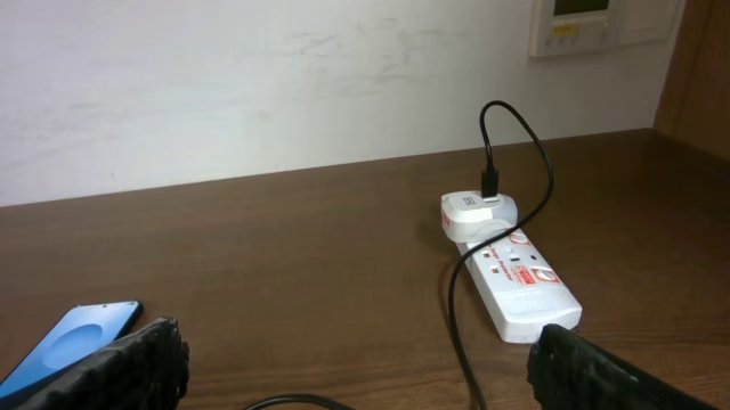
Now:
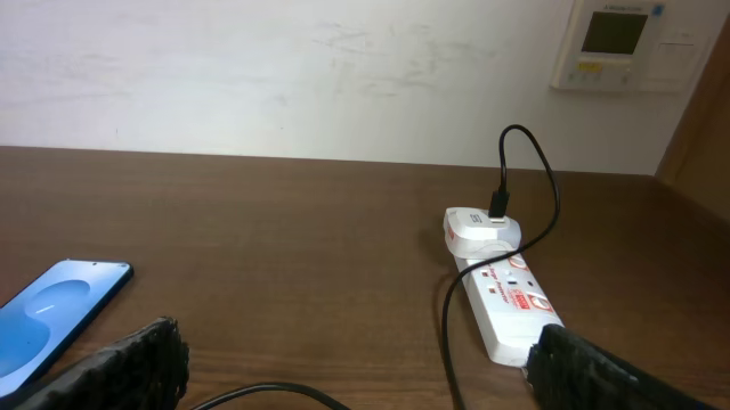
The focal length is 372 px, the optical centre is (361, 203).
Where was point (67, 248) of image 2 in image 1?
[77, 295]
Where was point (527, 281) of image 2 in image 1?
[530, 256]
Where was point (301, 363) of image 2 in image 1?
[313, 372]
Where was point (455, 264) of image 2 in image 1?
[457, 250]
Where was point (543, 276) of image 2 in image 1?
[546, 247]
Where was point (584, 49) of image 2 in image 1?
[556, 13]
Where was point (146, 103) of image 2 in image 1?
[135, 141]
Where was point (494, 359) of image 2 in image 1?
[505, 338]
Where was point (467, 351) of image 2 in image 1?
[477, 335]
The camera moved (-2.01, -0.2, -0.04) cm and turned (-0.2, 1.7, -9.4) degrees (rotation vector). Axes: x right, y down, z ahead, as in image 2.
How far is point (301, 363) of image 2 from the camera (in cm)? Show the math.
Same point in image 1: (313, 372)
Lens distortion: small
With the camera's turn undone = (313, 372) rotated by (0.2, -1.7, 9.4) degrees = (275, 360)
Disparity in x = 275 - 301 = -26 px
Pixels from centre = 275 - 361 = -86 px
Depth = (focal length * move right - pixels from centre * move ahead) / disparity = (372 * (-2.01) - (-86) * (-0.04)) / (-26) = (-747.72 - 3.44) / (-26) = -751.16 / (-26) = 28.9 cm
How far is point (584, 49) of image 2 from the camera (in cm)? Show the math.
Same point in image 1: (556, 13)
Lens distortion: small
With the camera's turn undone = (556, 13) rotated by (0.2, -1.7, 9.4) degrees = (570, 47)
Disparity in x = 570 - 584 = -14 px
Pixels from centre = 570 - 361 = 209 px
Depth = (focal length * move right - pixels from centre * move ahead) / disparity = (372 * (-2.01) - 209 * (-0.04)) / (-14) = (-747.72 - (-8.36)) / (-14) = -739.36 / (-14) = 52.8 cm
